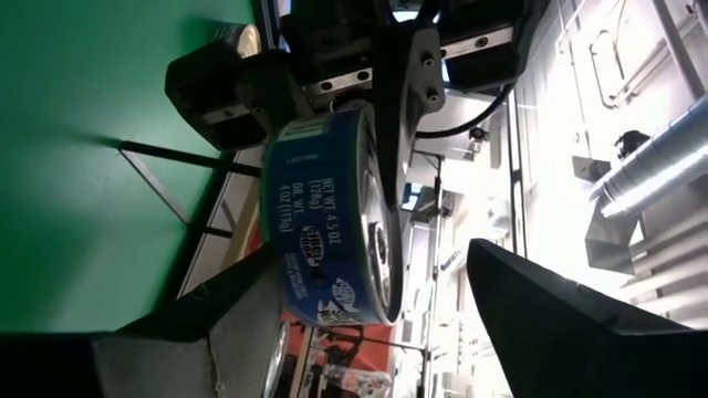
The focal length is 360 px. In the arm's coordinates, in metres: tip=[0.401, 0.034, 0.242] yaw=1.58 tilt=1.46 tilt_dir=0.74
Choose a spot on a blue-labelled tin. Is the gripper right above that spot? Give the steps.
Blue-labelled tin: pixel (325, 217)
Where the gripper would land: (354, 252)
Gap right in the picture ≈ 0.008 m (measured in the arm's xy plane; from this camera angle, the point appears left of the landing spot)
Gap up in the picture ≈ 0.007 m
Picture right, in the arm's axes = (cos(yaw), sin(yaw)) = (cos(1.58), sin(1.58)) = (-0.009, 1.000)
Picture up, in the arm's axes = (-sin(yaw), cos(yaw)) = (-1.000, -0.009)
Move = gap right · picture right + gap up · picture up = 0.008 · (-0.009, 1.000) + 0.007 · (-1.000, -0.009) = (-0.007, 0.008) m
Target = tip + move = (0.401, 0.034) + (-0.007, 0.008) = (0.394, 0.042) m
Length of the move = √((-0.007)² + 0.008²) = 0.011 m
Lined up (within 0.02 m)? 0.011 < 0.02, so yes
